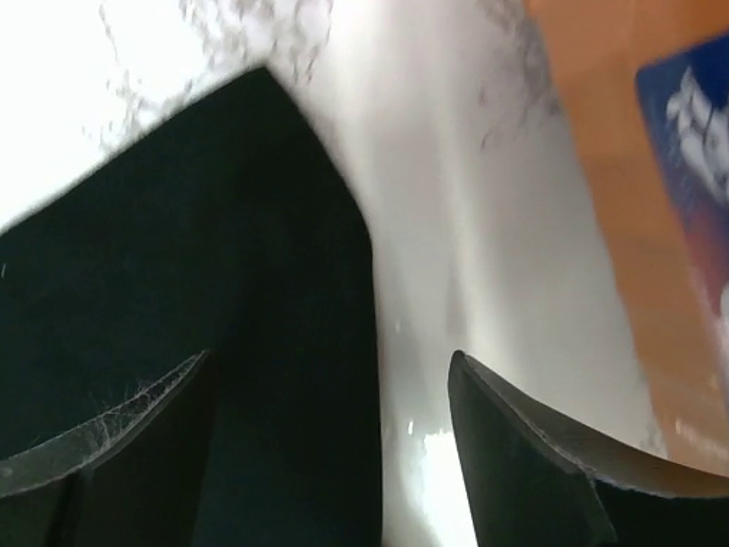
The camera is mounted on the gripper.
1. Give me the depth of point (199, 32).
Roughly 146 millimeters.
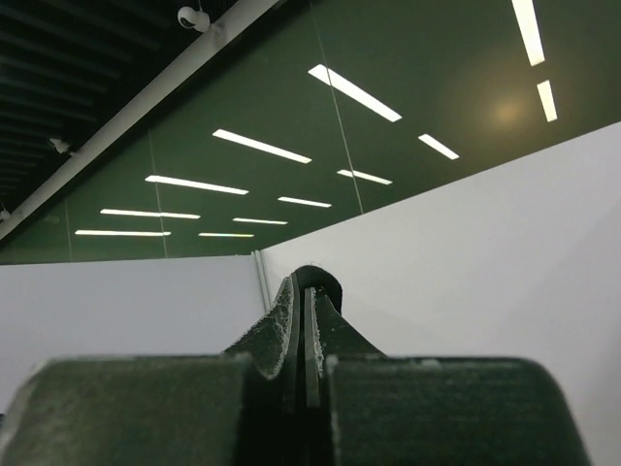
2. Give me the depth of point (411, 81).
Roughly 1626 millimeters.
